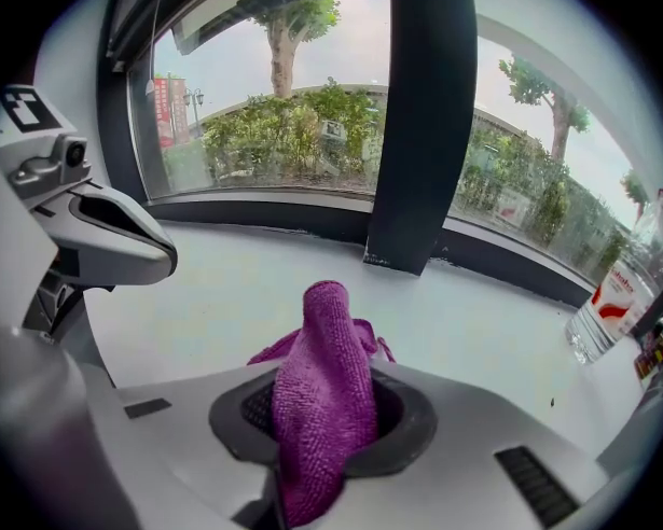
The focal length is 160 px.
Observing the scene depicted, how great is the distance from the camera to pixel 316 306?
9.6 centimetres

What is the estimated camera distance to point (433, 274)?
7.66 inches

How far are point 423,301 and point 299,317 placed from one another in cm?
13.0

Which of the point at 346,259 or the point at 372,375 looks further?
the point at 346,259

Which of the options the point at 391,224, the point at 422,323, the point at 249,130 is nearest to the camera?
the point at 422,323

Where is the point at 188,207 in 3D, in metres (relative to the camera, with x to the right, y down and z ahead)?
(-0.337, -0.141, 0.300)

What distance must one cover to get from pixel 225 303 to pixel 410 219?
20.9 centimetres

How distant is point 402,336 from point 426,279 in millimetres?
91

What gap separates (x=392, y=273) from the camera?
19.3 cm

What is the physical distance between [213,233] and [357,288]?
284 mm

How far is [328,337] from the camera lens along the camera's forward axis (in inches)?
3.18

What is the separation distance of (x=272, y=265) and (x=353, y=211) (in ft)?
0.422

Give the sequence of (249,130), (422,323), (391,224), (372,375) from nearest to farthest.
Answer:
(372,375), (422,323), (391,224), (249,130)

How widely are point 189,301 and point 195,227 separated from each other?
23.6 centimetres

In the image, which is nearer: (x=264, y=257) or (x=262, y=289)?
(x=262, y=289)

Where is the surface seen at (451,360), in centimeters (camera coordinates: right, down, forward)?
(10.3, 8.0, 10.9)

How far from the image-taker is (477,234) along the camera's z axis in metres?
0.186

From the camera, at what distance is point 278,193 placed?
0.919 feet

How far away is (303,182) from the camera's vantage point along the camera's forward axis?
29.9 cm

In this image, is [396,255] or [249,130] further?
[249,130]

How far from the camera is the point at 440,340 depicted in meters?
0.123

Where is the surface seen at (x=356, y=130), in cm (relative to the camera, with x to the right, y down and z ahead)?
(4.1, -22.0, 22.5)

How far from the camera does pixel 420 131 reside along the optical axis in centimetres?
10.8
